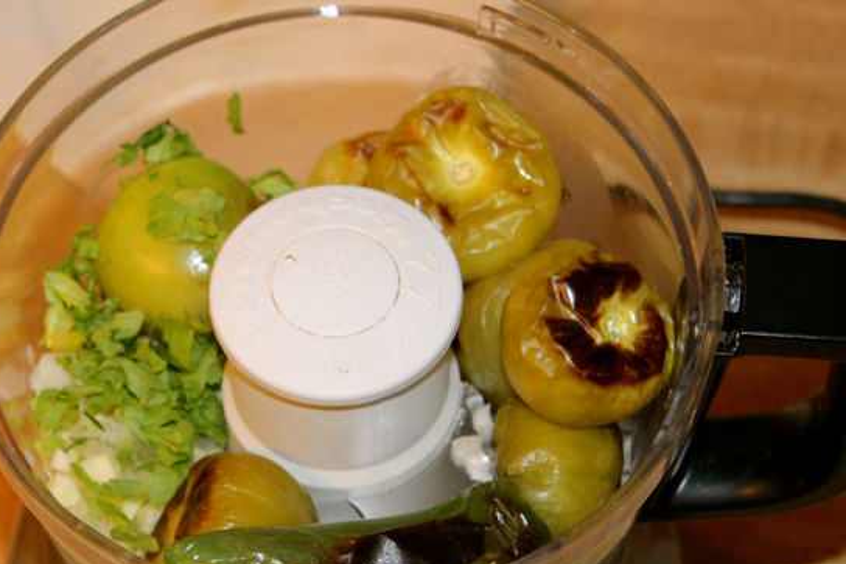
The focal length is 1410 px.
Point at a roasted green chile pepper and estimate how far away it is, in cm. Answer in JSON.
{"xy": [367, 550], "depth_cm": 29.7}
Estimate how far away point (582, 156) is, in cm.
36.8
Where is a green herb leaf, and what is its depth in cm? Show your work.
Pixel: (159, 146)
Opposite edges: (114, 157), (192, 139)
Size in the image = √((192 - 114)² + (157 - 139)²) = 80 px
Physical size ≈ 2.1 cm
Distance = focal length · physical size / size in the image = 1410 · 2.1 / 80 = 37.0 cm
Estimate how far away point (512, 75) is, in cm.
37.7
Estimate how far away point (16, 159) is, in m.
0.36
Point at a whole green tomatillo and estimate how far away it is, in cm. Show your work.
Pixel: (170, 238)
Opposite edges: (131, 308), (212, 162)
Size in the image = √((212 - 131)² + (308 - 162)²) = 167 px
Physical size ≈ 4.1 cm
Distance = focal length · physical size / size in the image = 1410 · 4.1 / 167 = 34.6 cm
